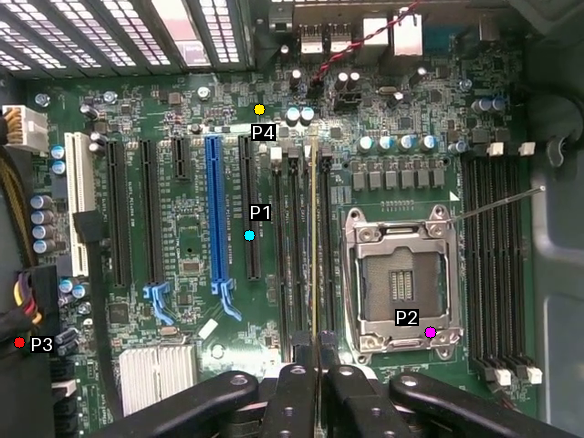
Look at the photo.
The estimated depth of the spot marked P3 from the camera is 190 mm.
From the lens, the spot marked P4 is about 230 mm away.
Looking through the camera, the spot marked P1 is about 227 mm away.
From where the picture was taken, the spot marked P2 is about 232 mm away.
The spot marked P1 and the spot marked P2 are 132 mm apart.
